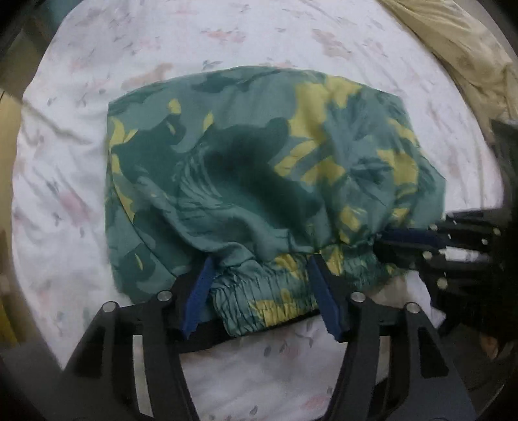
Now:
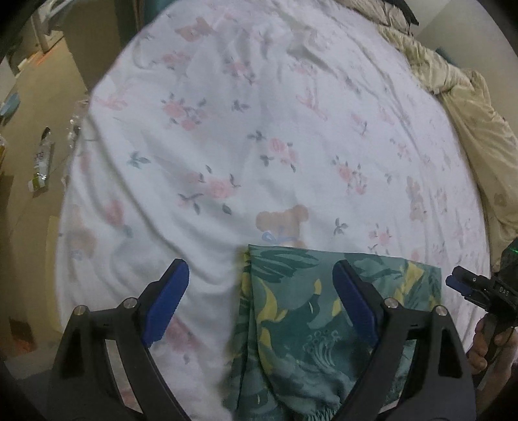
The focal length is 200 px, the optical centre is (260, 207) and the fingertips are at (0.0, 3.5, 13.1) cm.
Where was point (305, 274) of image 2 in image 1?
[156, 98]
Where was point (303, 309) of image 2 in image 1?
[160, 129]
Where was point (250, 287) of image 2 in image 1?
[108, 129]
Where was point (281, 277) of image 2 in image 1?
[128, 106]
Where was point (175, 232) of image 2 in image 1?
[70, 123]
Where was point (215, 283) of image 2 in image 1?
[92, 142]
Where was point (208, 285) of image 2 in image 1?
[88, 146]
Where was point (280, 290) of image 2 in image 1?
[127, 115]
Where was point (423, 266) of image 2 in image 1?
[360, 84]
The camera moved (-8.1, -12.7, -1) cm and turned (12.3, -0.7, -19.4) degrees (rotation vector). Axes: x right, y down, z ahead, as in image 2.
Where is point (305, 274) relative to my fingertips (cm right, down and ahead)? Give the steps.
Same point in image 1: (156, 98)
Lens distortion: too large to triangulate
Depth: about 15.0 cm
Right of the camera: about 3.6 cm
Down from the camera: about 5.3 cm
From the fingertips = (right, down, depth) - fingertips = (3.6, 5.3, 15.0) - (0.0, 3.5, 13.1) = (3.6, 1.8, 1.9) cm
Between the fingers? no
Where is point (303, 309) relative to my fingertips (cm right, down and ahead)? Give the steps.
Same point in image 1: (160, 129)
Lens distortion: too large to triangulate
Depth: about 13.7 cm
Right of the camera: about 3.4 cm
Down from the camera: about 7.8 cm
From the fingertips = (right, down, depth) - fingertips = (3.4, 7.8, 13.7) - (0.0, 3.5, 13.1) = (3.4, 4.3, 0.6) cm
Between the fingers? no
